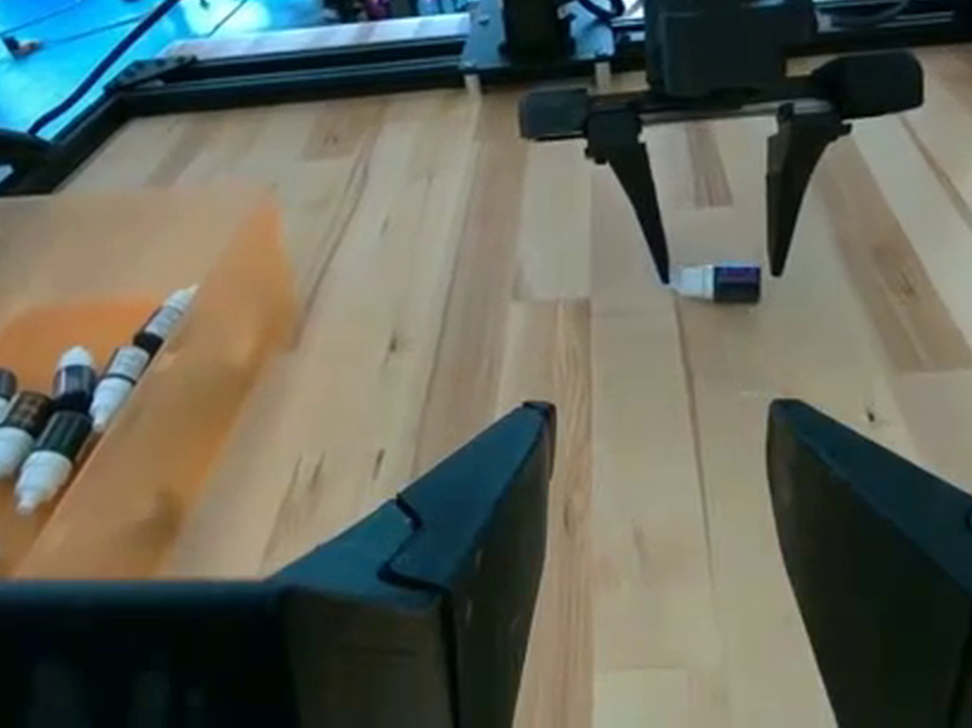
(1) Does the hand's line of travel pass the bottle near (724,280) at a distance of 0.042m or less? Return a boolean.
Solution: false
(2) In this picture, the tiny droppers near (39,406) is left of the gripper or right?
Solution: Hmm, left.
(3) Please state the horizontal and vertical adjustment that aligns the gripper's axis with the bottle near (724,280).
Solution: To line the gripper up with the bottle near (724,280) in its own frame, it should move 5.6cm to the right and 6.7cm down.
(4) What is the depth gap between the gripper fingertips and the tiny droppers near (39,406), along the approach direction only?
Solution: 22.4cm from the fingertips.
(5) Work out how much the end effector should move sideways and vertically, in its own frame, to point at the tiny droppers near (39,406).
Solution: It's 27.1cm to the left and 11.2cm down in the gripper's frame.
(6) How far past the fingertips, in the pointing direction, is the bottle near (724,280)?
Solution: Estimated 28.0cm.
